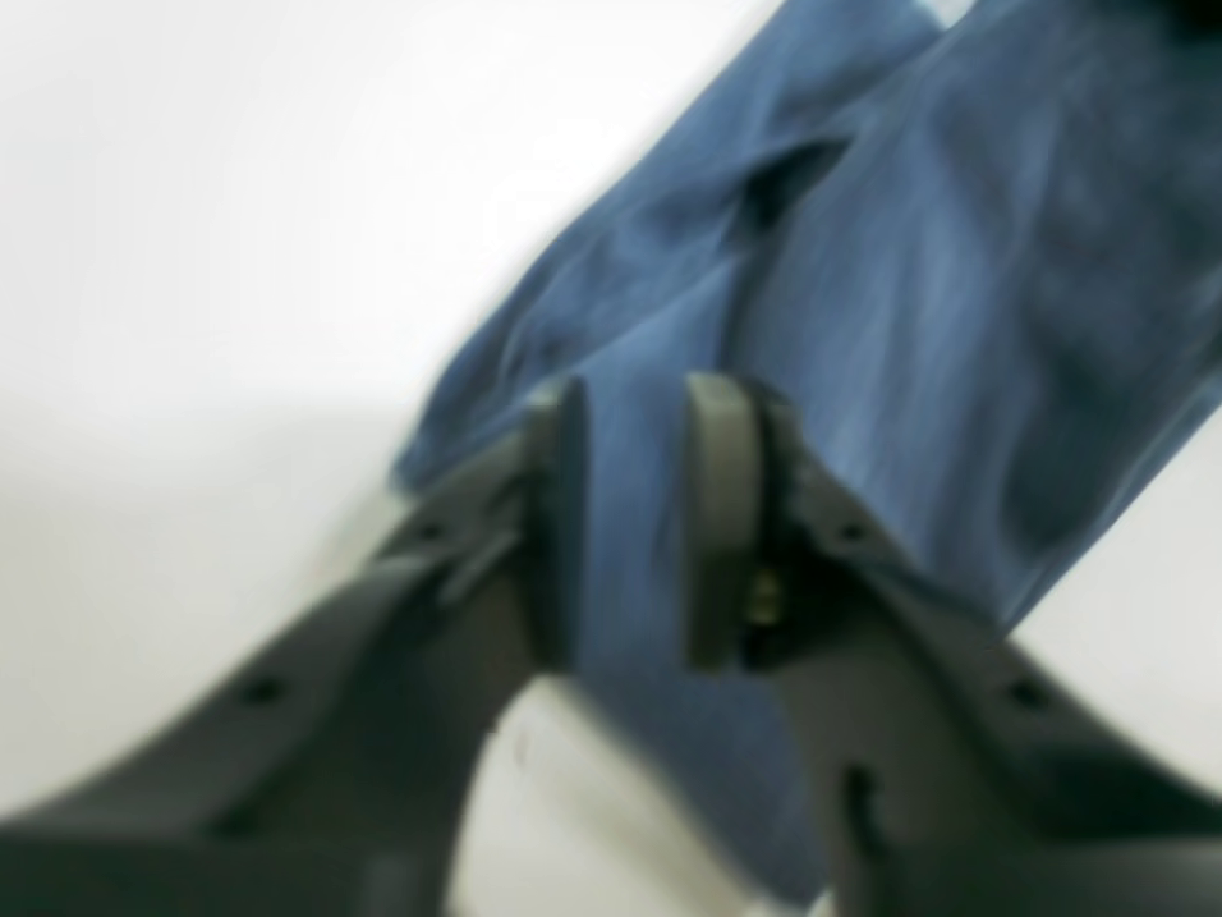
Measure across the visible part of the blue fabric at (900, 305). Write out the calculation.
Physical size ≈ 18.8 cm
Endpoints: (678, 120), (1131, 498)
Apparent size = sqrt((1131 - 678)^2 + (498 - 120)^2) = 590 px
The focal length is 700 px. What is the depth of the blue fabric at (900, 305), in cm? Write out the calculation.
Distance = focal length * physical size / apparent size = 700 * 18.8 / 590 = 22.3 cm
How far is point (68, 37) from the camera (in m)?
0.198
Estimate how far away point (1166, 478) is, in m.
0.231
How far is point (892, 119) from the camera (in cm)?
21.8
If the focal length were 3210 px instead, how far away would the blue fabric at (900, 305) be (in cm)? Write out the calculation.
Distance = focal length * physical size / apparent size = 3210 * 18.8 / 590 = 102.3 cm
